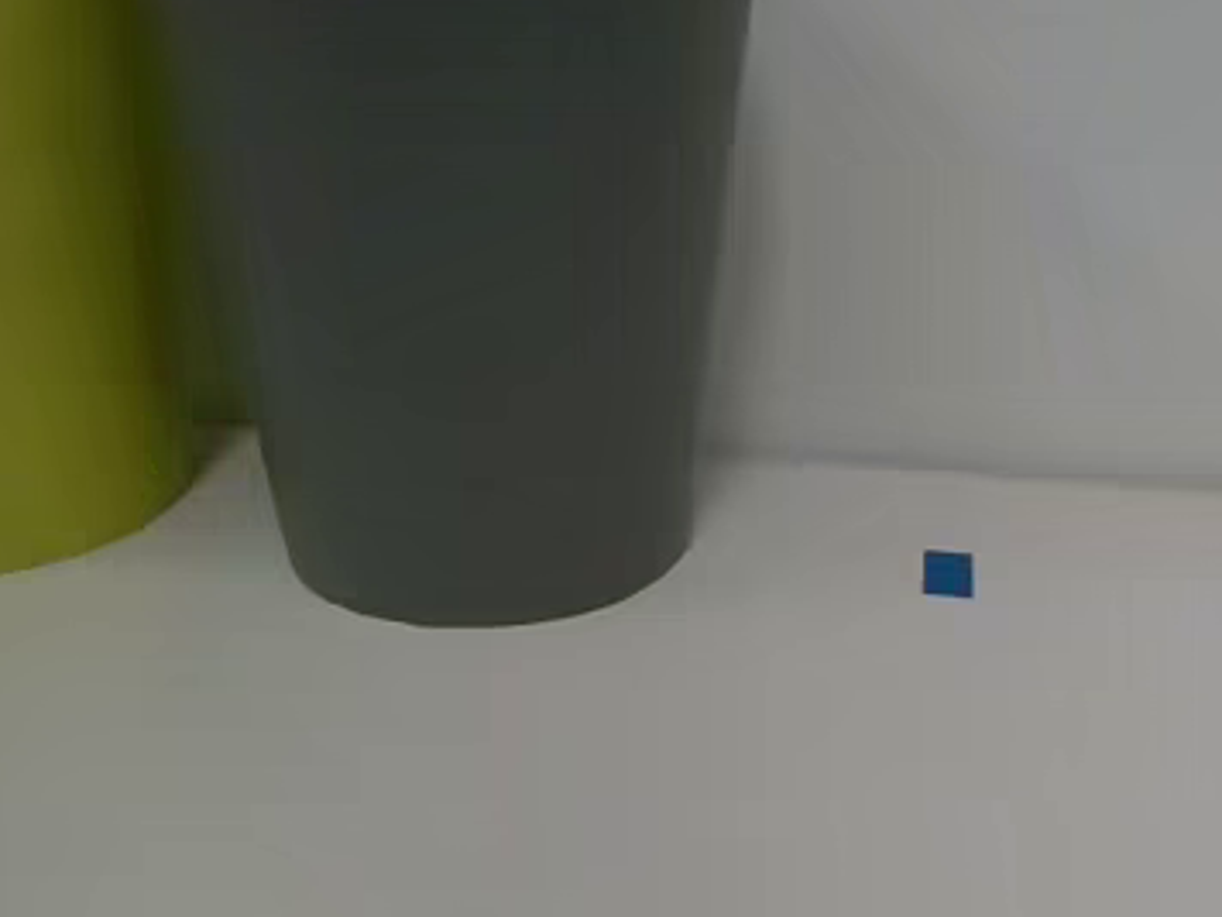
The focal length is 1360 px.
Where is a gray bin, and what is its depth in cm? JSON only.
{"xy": [471, 242], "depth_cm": 39.7}
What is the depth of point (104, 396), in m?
0.496
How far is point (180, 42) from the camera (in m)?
0.388
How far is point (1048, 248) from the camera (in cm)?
56.3
